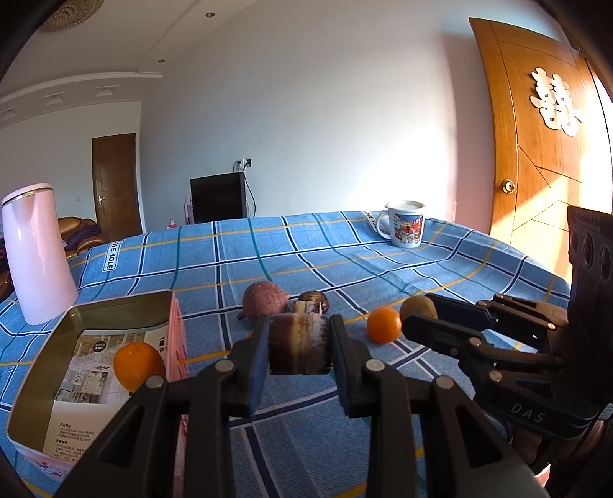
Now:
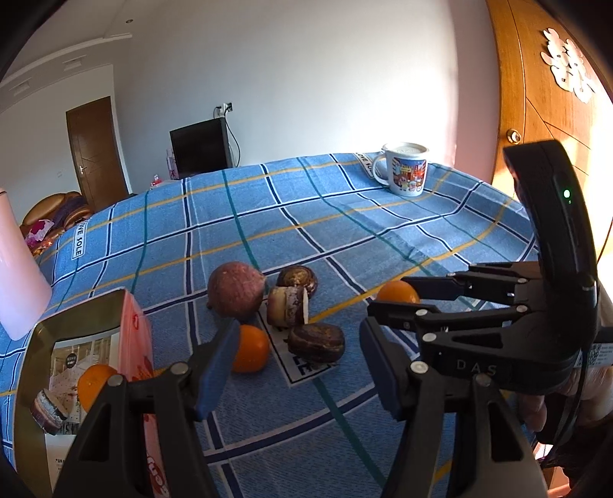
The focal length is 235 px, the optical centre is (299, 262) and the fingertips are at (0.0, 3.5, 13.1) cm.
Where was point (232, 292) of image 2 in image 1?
[265, 300]
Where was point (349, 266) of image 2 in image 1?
[354, 296]
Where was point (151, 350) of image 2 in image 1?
[186, 344]
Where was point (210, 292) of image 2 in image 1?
[246, 301]
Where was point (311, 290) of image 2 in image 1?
[324, 308]
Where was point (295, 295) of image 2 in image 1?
[313, 305]
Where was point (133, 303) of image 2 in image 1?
[177, 305]
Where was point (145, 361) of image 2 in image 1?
[183, 349]
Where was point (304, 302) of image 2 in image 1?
[320, 312]
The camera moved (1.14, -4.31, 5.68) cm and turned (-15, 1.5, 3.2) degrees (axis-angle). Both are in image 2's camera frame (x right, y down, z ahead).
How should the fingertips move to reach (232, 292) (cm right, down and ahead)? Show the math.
Match in image 1: (265, 300)
Lens distortion: small
Corrected for the turn = (265, 300) rotated by (15, -1.5, -3.2) degrees = (259, 240)
Parallax in y = 240 - 292 = -52 px
Pixels from centre = 240 - 262 = -22 px
Depth = (focal length · move down - pixels from centre · move ahead) / parallax = (235 · (-4.31) - (-22) · 5.68) / (-52) = (-1012.85 - (-124.96)) / (-52) = -887.89 / (-52) = 17.1 cm
Right of the camera ≈ -5.1 cm
Down from the camera ≈ 2.3 cm
From the fingertips = (right, down, depth) - fingertips = (-5.1, 2.3, 17.1) - (0.0, 3.5, 13.1) = (-5.1, -1.2, 4.0) cm
Would the fingertips close on that exact spot? no
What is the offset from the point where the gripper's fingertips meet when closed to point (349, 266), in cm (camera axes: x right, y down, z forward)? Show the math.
Match in image 1: (354, 296)
Lens distortion: small
Corrected for the turn = (354, 296) rotated by (15, -1.5, -3.2) degrees = (348, 231)
Parallax in y = 231 - 266 = -35 px
Pixels from centre = 231 - 262 = -31 px
Depth = (focal length · move down - pixels from centre · move ahead) / parallax = (235 · (-4.31) - (-31) · 5.68) / (-35) = (-1012.85 - (-176.08)) / (-35) = -836.77 / (-35) = 23.9 cm
Right of the camera = (x - centre x) · depth / focal length = (349 - 299) · 23.9 / 235 = 5.1 cm
Down from the camera = (y - centre y) · depth / focal length = (266 - 262) · 23.9 / 235 = 0.4 cm
From the fingertips = (right, down, depth) - fingertips = (5.1, 0.4, 23.9) - (0.0, 3.5, 13.1) = (5.1, -3.1, 10.8) cm
Would the fingertips close on that exact spot? no
